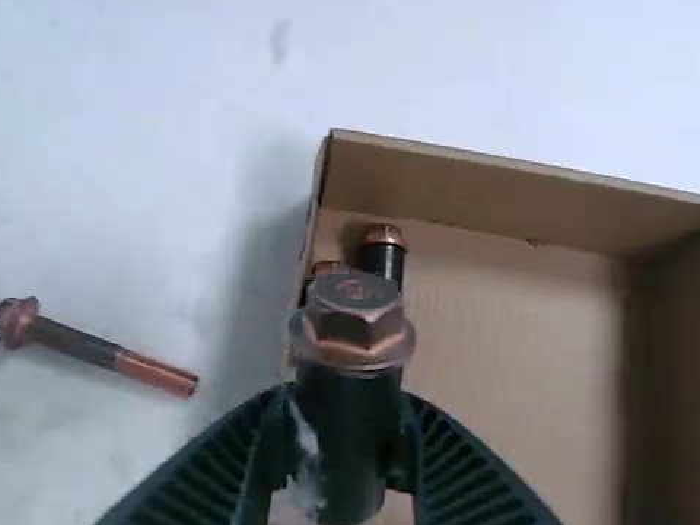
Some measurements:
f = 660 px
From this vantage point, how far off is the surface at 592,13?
33.5cm

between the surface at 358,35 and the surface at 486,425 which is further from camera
the surface at 358,35

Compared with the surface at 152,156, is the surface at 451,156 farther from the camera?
no

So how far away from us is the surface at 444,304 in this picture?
26.6cm

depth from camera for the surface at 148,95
29.0cm

